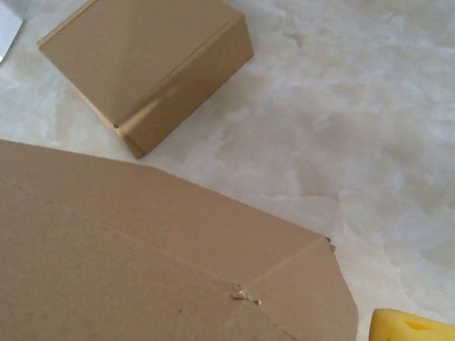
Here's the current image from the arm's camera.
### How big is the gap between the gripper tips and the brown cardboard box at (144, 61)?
10.8 inches

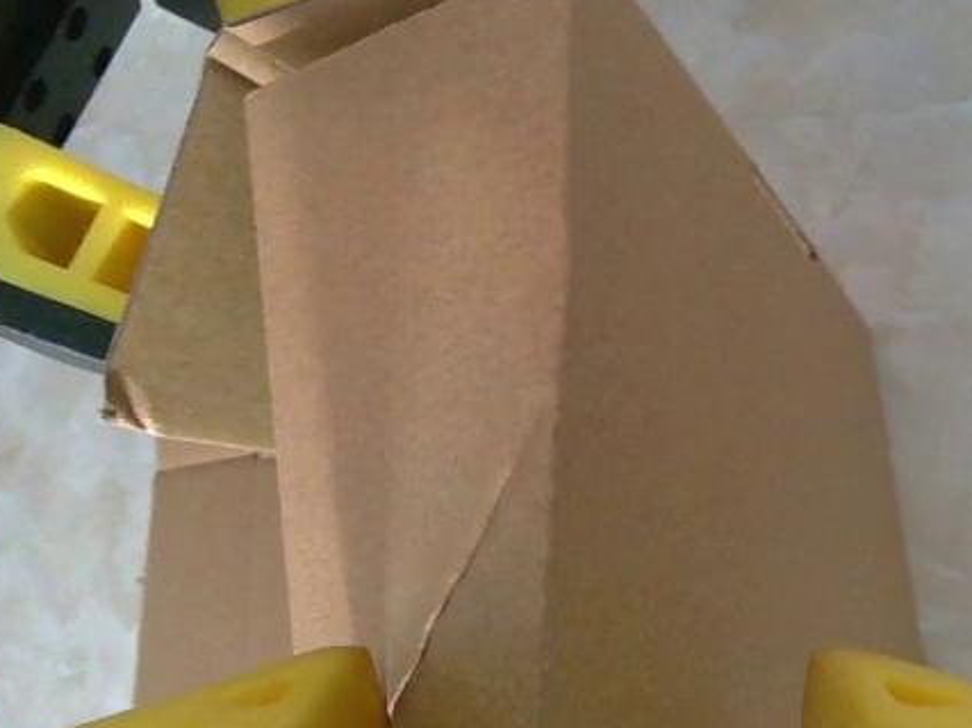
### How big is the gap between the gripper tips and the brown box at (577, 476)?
1.0 inches

